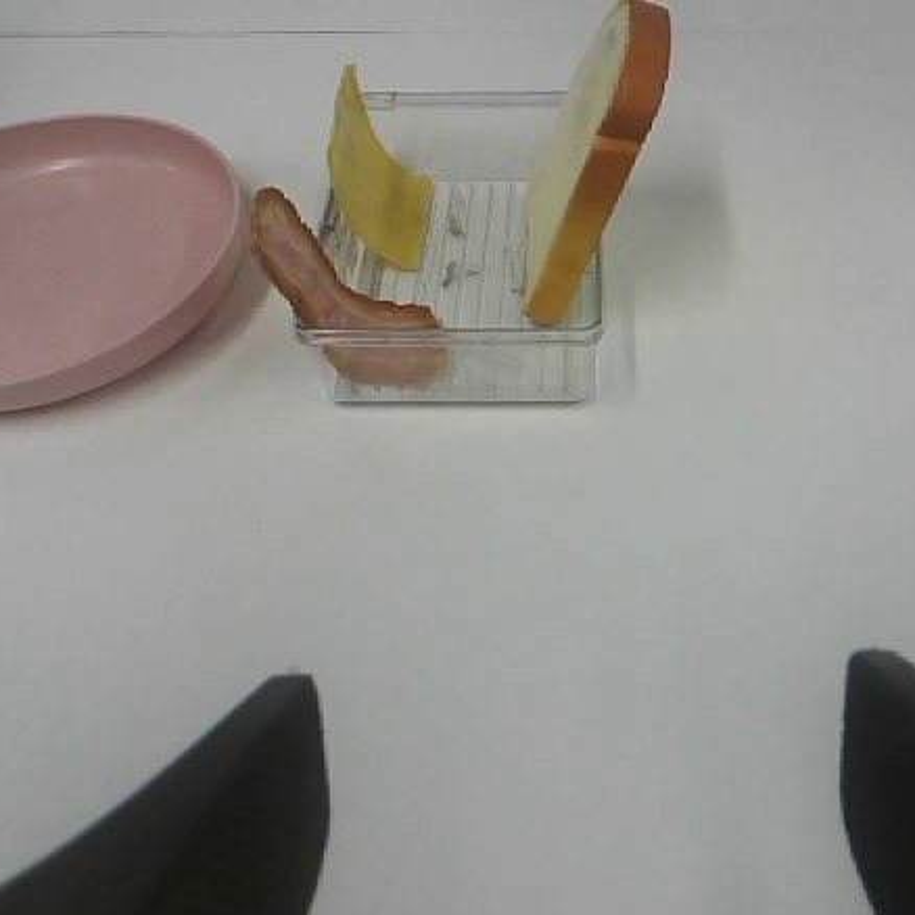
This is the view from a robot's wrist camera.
(1) Please say distance from gripper finger tip until the slice at pixel column 617, row 88.
1. 33.1 cm 2. 48.1 cm
Solution: 1
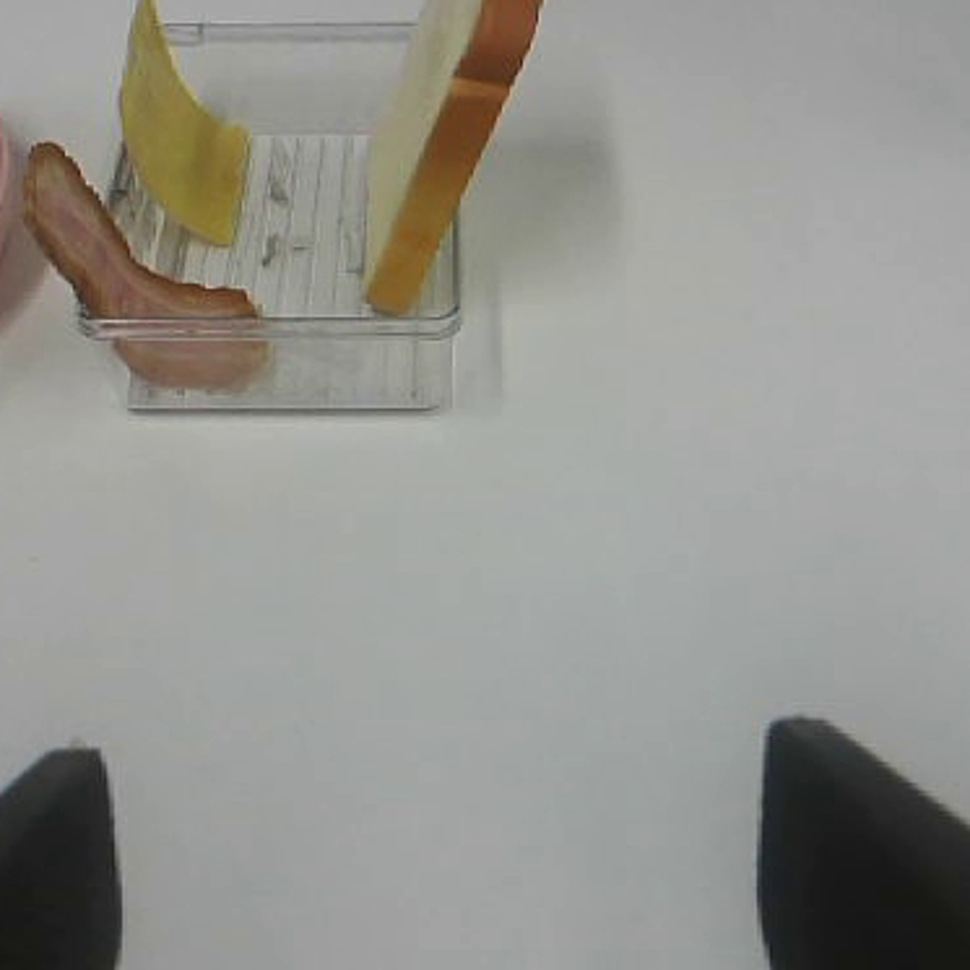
(2) Please say distance from gripper finger tip until the slice at pixel column 479, row 14.
1. 64.9 cm 2. 127.0 cm 3. 33.1 cm 4. 248.7 cm
Solution: 3
